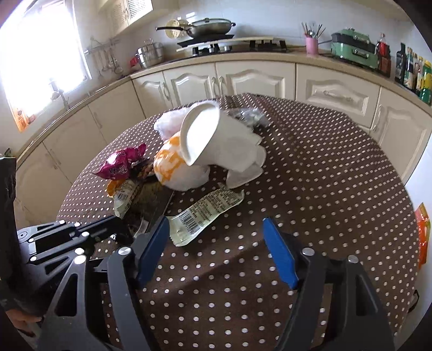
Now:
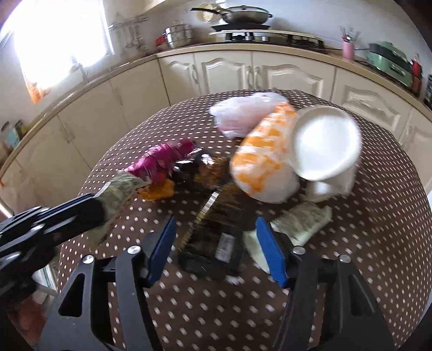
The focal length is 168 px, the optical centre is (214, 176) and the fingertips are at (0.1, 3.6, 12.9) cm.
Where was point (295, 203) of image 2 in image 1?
[212, 190]
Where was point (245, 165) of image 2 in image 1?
[158, 159]
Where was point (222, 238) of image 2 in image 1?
[141, 223]
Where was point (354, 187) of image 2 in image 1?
[282, 170]
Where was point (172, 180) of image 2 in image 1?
[131, 179]
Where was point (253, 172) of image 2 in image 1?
[163, 165]
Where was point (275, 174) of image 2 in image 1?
[182, 166]
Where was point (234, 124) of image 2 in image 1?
[170, 134]
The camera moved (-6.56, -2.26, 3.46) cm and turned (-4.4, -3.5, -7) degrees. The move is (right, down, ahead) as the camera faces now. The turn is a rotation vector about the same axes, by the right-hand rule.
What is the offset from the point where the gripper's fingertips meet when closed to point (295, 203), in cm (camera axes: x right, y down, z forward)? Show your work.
In image 1: (212, 190)
Lens distortion: too large to triangulate
Depth by eye ≈ 13.9 cm
Right of the camera ≈ 7.4 cm
Down from the camera ≈ 2.4 cm
From the fingertips = (right, down, depth) − fingertips = (7.4, 2.4, 13.9) − (0.1, 3.6, 12.9) = (7.3, -1.2, 1.0) cm
Would closing now pinch that exact spot? no
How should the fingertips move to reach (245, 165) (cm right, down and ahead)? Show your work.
In image 1: (158, 159)
Lens distortion: small
Corrected for the turn = (158, 159) rotated by (4.4, 3.5, 7) degrees = (172, 140)
Shift in x = 172 − 245 = -73 px
Pixels from centre = 172 − 214 = -42 px
Depth = (focal length × move right − pixels from centre × move ahead) / shift = (168 × (-6.56) − (-42) × 3.46) / (-73) = (-1102.08 − (-145.32)) / (-73) = -956.76 / (-73) = 13.1 cm
Right of the camera = (x − centre x) × depth / focal length = (245 − 214) × 13.1 / 168 = 2.4 cm
Down from the camera = (y − centre y) × depth / focal length = (165 − 176) × 13.1 / 168 = -0.9 cm
From the fingertips = (right, down, depth) − fingertips = (2.4, -0.9, 13.1) − (0.1, 3.6, 12.9) = (2.3, -4.5, 0.2) cm
Would closing now pinch that exact spot? no
